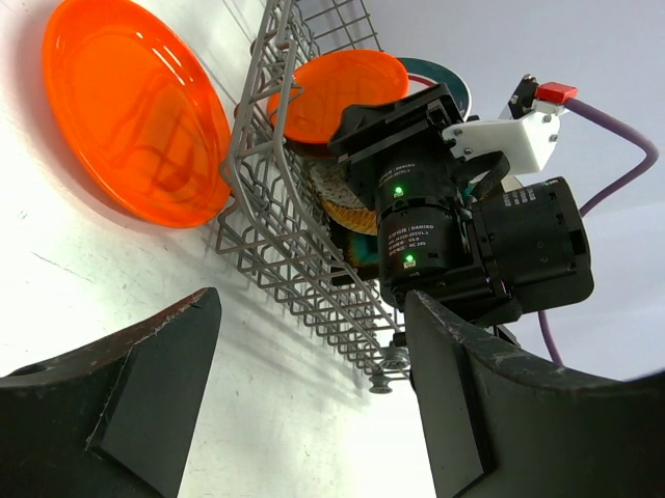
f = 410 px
How far left or right should I steer the arm to line up with the dish rack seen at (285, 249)?

Best guess: 2.3 centimetres to the left.

How far away does the orange plate seen at (137, 108) sit from the point where this was shot?

The camera is 26.7 centimetres from the orange plate seen at (137, 108).

gripper has to go left to reach the orange plate seen at (137, 108)?

Yes.

By how much should the gripper move forward to bring its tips level with the dish rack?

The dish rack is 10.3 centimetres ahead.

